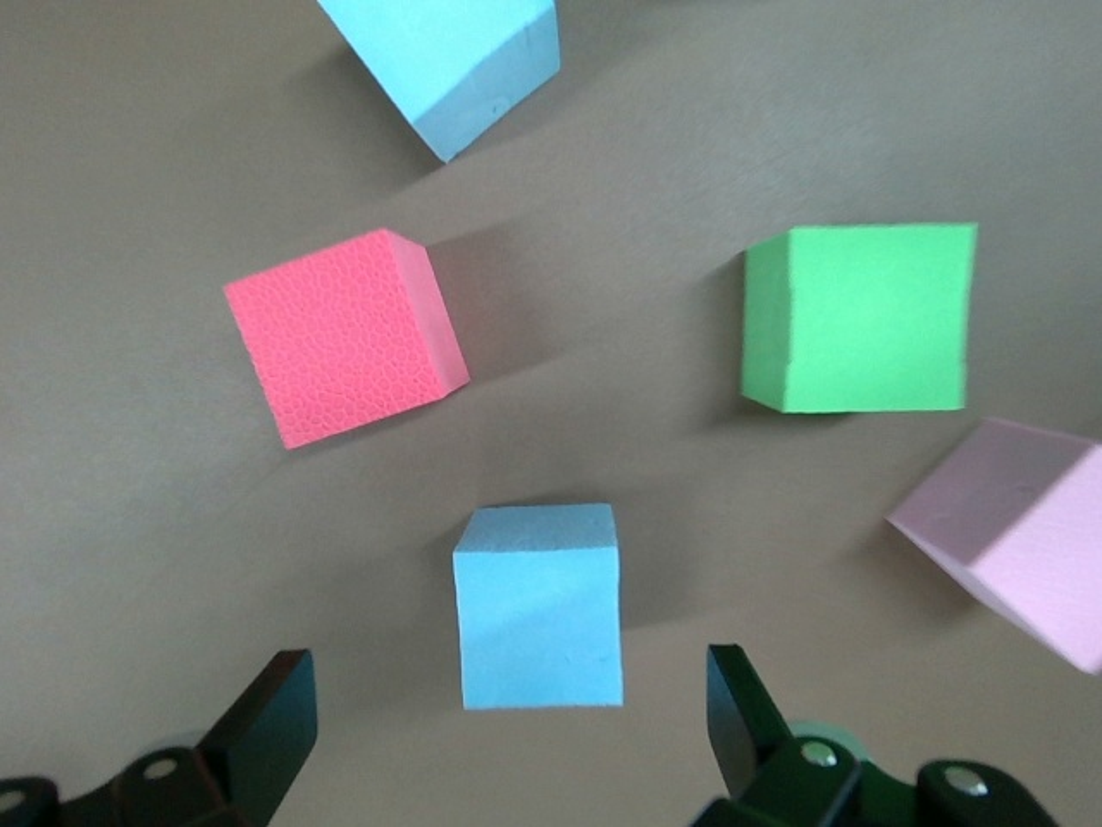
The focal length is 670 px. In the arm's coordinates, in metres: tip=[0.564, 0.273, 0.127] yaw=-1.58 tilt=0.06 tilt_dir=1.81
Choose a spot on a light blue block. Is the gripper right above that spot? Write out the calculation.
Light blue block: at (539, 605)
Going straight down, the gripper lands at: (534, 557)
Offset right in the picture: about 0.001 m
Offset up in the picture: about -0.017 m
Picture right, in the arm's axes = (cos(yaw), sin(yaw)) = (cos(-1.58), sin(-1.58)) = (-0.009, -1.000)
Picture up, in the arm's axes = (-sin(yaw), cos(yaw)) = (1.000, -0.009)
Move = offset right * picture right + offset up * picture up = 0.001 * (-0.009, -1.000) + (-0.017) * (1.000, -0.009) = (-0.017, -0.001) m
Target = tip + move = (0.564, 0.273) + (-0.017, -0.001) = (0.547, 0.272) m
Length of the move = sqrt((-0.017)^2 + (-0.001)^2) = 0.017 m
Lined up (within 0.02 m)? 0.017 < 0.02, so yes
